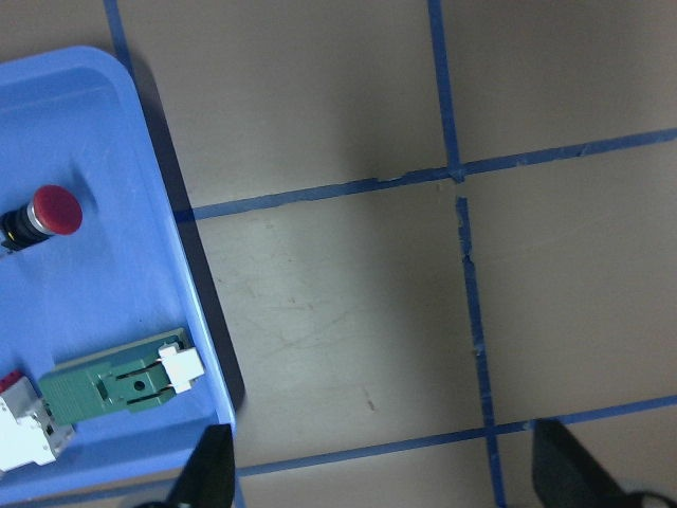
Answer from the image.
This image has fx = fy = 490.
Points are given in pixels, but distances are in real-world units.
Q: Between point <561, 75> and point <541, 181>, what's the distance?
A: Just about 8 centimetres.
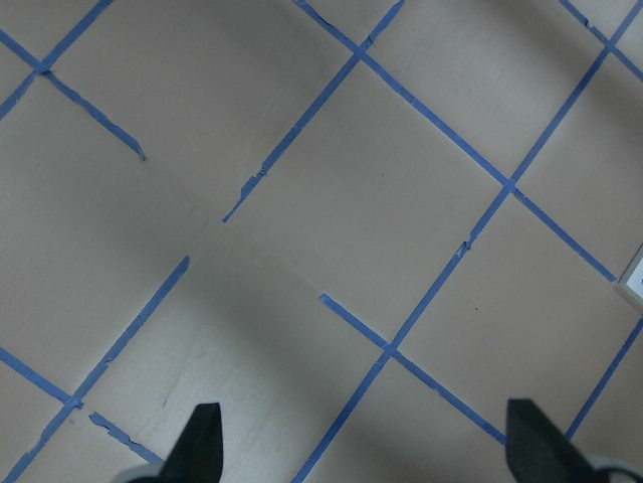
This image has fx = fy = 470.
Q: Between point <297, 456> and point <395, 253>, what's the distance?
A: Just about 25 centimetres.
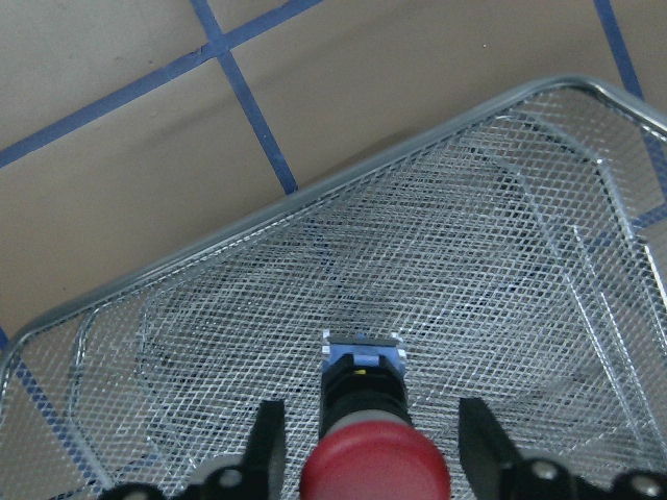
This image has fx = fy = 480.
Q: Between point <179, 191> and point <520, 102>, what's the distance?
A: Just about 24 centimetres.
